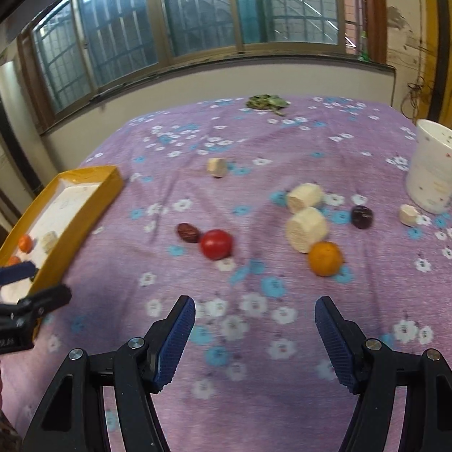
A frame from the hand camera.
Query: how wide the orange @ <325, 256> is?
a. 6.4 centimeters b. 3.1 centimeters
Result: b.
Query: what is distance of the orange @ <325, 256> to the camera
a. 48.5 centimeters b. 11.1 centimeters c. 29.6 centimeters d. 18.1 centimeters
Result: d.
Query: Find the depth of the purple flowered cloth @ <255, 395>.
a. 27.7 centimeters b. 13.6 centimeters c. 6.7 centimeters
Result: b.
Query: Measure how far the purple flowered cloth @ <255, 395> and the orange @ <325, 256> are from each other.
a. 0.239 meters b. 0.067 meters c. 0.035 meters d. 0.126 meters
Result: d.
